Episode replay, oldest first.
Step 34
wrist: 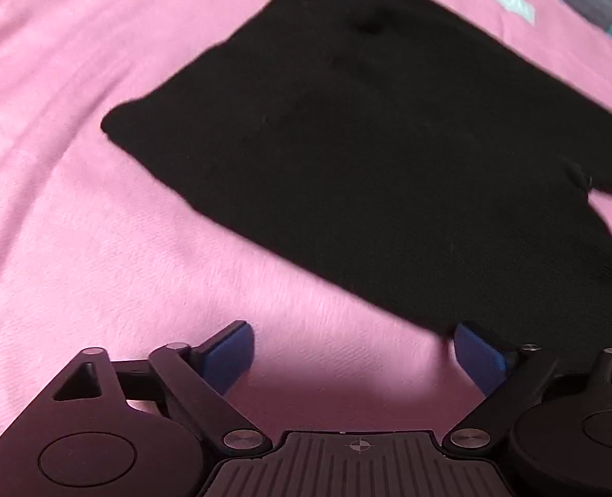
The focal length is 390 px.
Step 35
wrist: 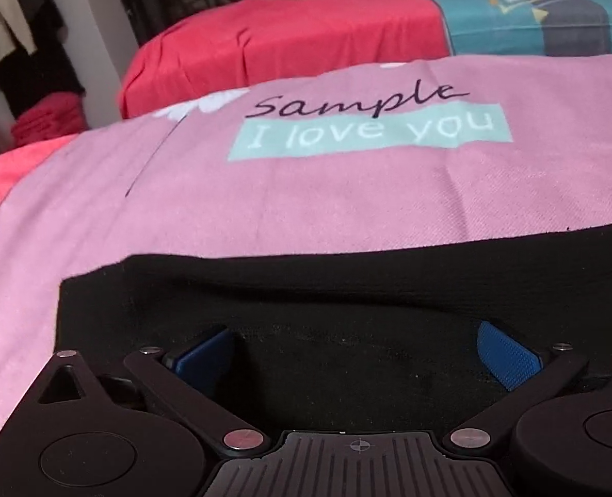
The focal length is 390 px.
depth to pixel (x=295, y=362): 13.6 centimetres
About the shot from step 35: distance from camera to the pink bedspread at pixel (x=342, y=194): 22.0 centimetres
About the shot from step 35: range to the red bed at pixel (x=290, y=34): 72.6 centimetres
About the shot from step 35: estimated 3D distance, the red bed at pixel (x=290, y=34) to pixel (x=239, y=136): 57.3 centimetres
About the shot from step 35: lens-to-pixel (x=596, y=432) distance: 4.7 centimetres
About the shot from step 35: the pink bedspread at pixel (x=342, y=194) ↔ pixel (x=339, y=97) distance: 12.1 centimetres
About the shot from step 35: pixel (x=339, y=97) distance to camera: 29.9 centimetres
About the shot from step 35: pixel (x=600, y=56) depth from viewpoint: 25.8 centimetres
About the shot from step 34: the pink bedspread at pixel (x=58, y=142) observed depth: 16.3 centimetres
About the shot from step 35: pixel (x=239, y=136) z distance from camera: 28.5 centimetres
